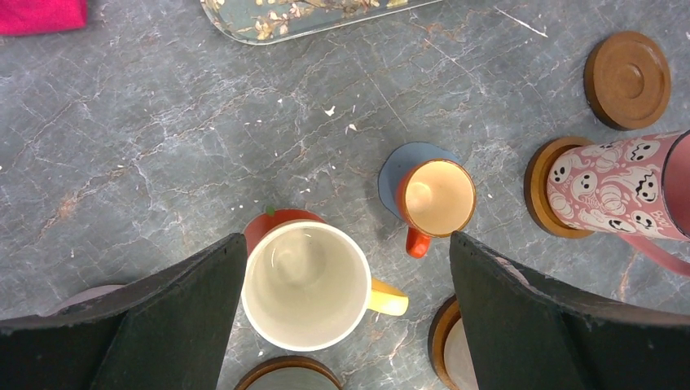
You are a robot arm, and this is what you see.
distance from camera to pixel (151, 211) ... 29.7 cm.
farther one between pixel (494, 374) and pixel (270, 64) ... Pixel (270, 64).
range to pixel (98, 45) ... 29.0 cm.
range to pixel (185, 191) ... 30.2 cm.
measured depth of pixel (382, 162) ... 33.7 cm.
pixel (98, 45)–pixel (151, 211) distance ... 14.2 cm.
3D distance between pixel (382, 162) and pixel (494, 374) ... 25.0 cm.
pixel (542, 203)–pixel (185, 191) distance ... 34.7 cm.
